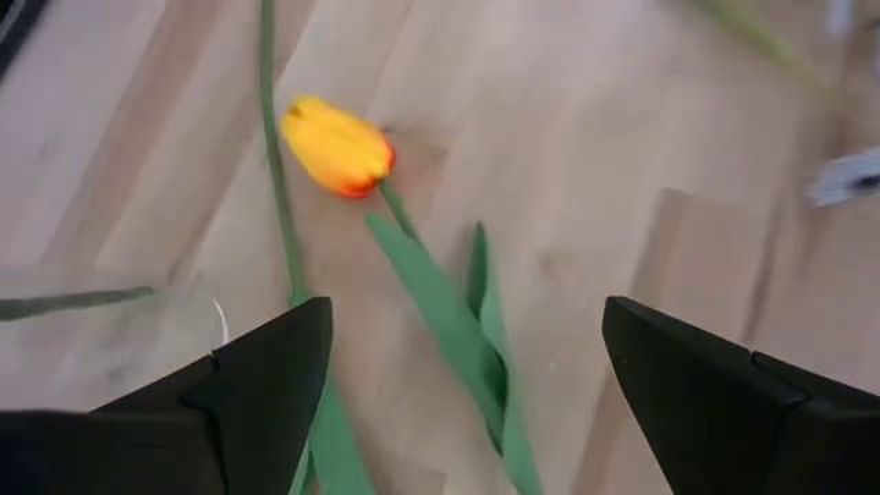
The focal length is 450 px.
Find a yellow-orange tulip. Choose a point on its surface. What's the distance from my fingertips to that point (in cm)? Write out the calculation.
Where the fingertips would meet: pixel (480, 319), depth ≈ 10.9 cm
Yellow-orange tulip: pixel (338, 149), depth ≈ 17.4 cm
Ahead = object depth - fingertip depth = 17.4 - 10.9 = 6.5 cm
Right of the fingertips ≈ -4.9 cm
Down from the fingertips ≈ -5.5 cm
Total distance = √(ahead² + right² + down²) = √(6.5² + (-4.9)² + (-5.5)²) = 9.8 cm
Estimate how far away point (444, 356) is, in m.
0.18
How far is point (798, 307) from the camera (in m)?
0.17
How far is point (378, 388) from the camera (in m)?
0.18
